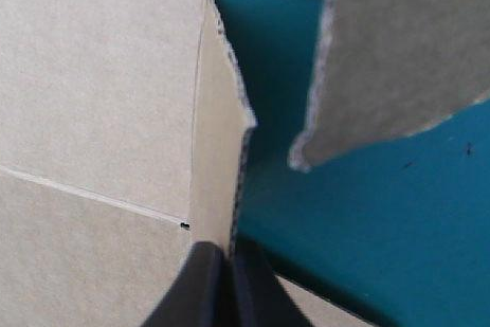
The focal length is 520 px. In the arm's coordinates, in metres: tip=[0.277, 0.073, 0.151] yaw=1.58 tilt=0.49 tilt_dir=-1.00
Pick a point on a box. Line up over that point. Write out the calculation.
Box: at (42, 103)
Spot straight below the gripper: (310, 131)
Gap right in the image ≈ -0.111 m
Gap up in the image ≈ -0.016 m (measured in the arm's xy plane; from this camera angle, the point appears above the landing spot)
Image right, in the arm's axes = (cos(yaw), sin(yaw)) = (cos(1.58), sin(1.58)) = (-0.009, 1.000)
Image up, in the arm's axes = (-sin(yaw), cos(yaw)) = (-1.000, -0.009)
Move = gap right · image right + gap up · image up = -0.111 · (-0.009, 1.000) + (-0.016) · (-1.000, -0.009) = (0.017, -0.111) m
Goal = tip + move = (0.277, 0.073) + (0.017, -0.111) = (0.294, -0.038) m
Distance to move = √(0.017² + (-0.111)²) = 0.112 m
Lined up to begin with (within 0.02 m)? 0.112 ≥ 0.02, so no
